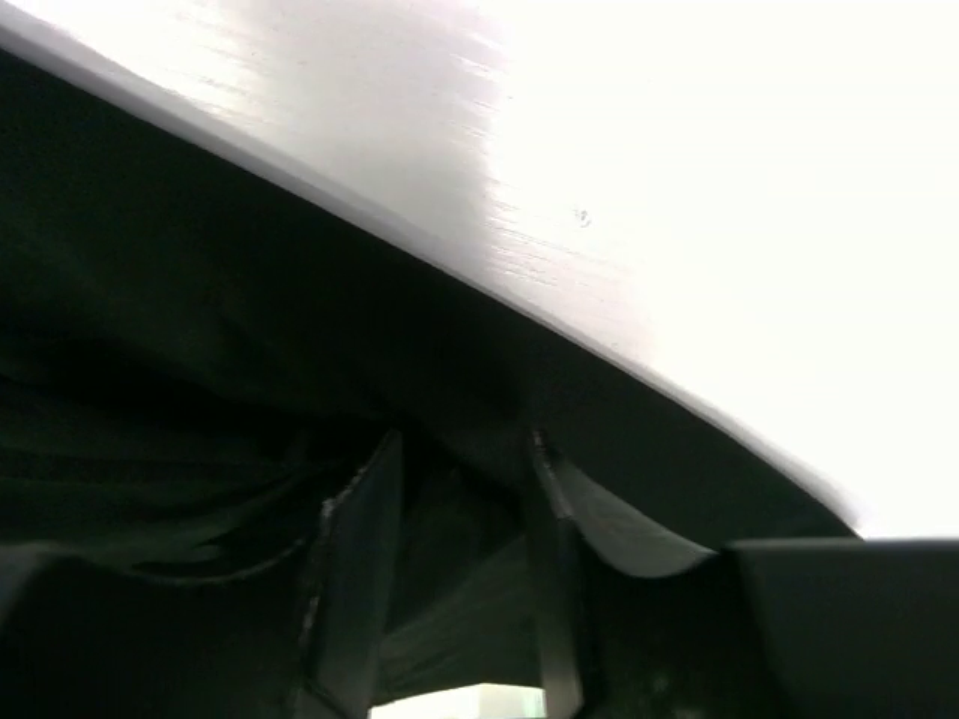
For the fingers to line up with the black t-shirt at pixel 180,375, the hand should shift six centimetres to the left.
